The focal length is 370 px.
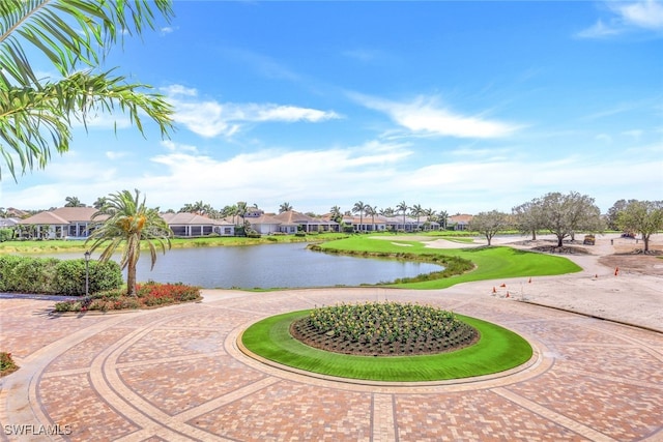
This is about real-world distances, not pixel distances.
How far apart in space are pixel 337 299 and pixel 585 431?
52.7ft

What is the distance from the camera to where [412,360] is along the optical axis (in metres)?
12.4

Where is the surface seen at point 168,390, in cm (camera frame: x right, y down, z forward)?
(-457, 476, 1023)

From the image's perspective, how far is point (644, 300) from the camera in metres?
22.2

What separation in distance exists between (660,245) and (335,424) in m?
64.1

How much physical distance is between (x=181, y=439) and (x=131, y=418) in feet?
5.75

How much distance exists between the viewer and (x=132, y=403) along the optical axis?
375 inches

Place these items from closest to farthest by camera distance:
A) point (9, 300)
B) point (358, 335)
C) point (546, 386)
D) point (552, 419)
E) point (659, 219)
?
1. point (552, 419)
2. point (546, 386)
3. point (358, 335)
4. point (9, 300)
5. point (659, 219)

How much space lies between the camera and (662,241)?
2378 inches

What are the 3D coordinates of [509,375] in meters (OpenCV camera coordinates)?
(5.59, 4.85, 11.48)

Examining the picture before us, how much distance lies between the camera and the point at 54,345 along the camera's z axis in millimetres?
13992

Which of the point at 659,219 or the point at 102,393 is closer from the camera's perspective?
the point at 102,393

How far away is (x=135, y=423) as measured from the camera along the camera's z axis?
8.57 meters

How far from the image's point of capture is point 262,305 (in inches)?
843

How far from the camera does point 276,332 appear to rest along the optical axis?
51.2 feet

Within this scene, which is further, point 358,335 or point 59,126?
point 358,335

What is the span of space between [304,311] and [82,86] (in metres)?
14.8

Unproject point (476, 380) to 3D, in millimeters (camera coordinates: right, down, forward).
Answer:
(4356, 4809, 11008)

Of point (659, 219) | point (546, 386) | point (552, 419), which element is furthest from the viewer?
point (659, 219)

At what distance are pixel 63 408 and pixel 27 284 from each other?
64.3ft

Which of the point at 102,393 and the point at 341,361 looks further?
the point at 341,361

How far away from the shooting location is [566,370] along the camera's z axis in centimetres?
1191

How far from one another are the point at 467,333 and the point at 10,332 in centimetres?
1899
